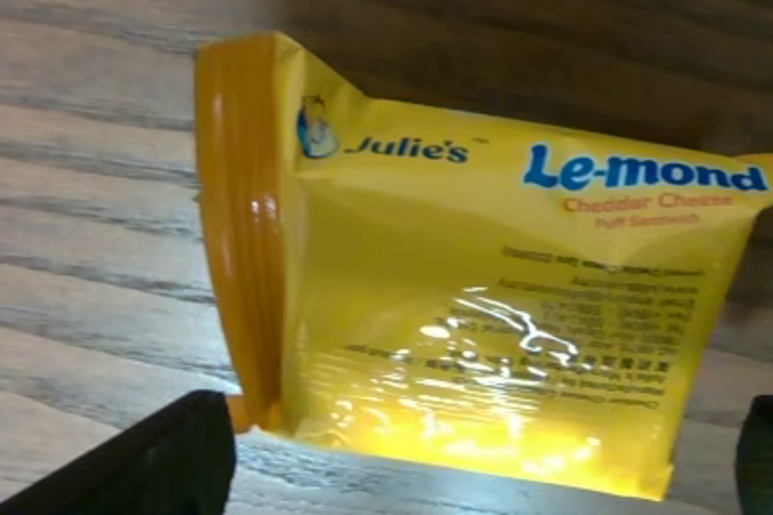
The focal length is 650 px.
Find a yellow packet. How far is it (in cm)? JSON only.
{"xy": [472, 264], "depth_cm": 7.8}
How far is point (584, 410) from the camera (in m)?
0.085
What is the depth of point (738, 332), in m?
0.108
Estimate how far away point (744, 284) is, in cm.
10.5
